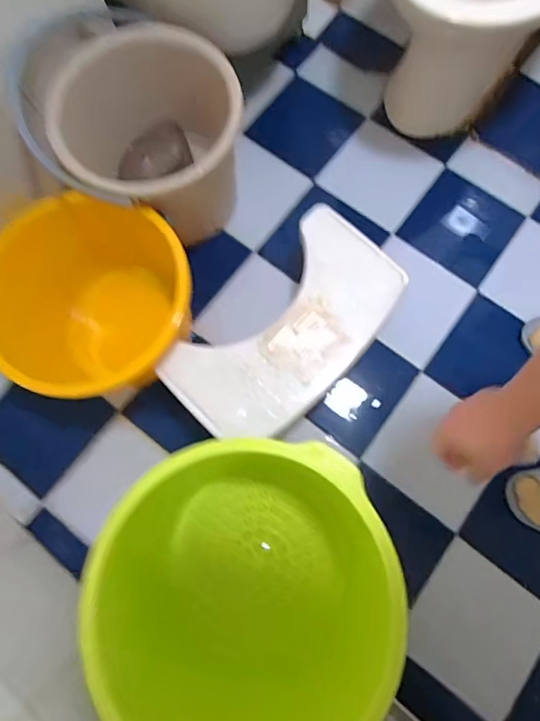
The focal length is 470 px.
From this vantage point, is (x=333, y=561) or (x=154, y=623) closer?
(x=154, y=623)

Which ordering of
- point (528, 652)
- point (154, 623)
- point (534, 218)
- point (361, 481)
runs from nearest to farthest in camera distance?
point (361, 481) < point (154, 623) < point (528, 652) < point (534, 218)

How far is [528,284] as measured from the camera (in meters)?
0.992

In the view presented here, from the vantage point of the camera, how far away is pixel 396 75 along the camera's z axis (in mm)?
1089

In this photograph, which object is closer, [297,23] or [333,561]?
[333,561]

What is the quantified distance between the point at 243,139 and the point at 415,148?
379 mm

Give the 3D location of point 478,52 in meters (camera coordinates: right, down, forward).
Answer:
(0.498, -0.737, 1.057)

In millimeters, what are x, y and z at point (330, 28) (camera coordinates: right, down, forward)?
(140, -764, 1023)

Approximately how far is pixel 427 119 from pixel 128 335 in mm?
951

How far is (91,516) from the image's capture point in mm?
861

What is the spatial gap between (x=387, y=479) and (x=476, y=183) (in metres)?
0.649

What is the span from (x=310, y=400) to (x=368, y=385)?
216mm

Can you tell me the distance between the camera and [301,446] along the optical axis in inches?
24.43

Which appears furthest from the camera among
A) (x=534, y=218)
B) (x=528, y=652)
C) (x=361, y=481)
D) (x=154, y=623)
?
(x=534, y=218)

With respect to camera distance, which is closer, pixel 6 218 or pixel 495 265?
pixel 6 218

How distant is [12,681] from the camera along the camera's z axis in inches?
23.81

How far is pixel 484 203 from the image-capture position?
98.6cm

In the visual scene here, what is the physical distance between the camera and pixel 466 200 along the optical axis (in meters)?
0.990

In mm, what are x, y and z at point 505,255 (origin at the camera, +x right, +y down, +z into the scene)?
(513, -229, 998)

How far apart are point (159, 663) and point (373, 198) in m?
0.914

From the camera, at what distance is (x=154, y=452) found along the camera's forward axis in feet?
2.876

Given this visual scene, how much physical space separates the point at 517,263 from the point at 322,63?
633 millimetres

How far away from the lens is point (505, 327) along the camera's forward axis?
0.893 m
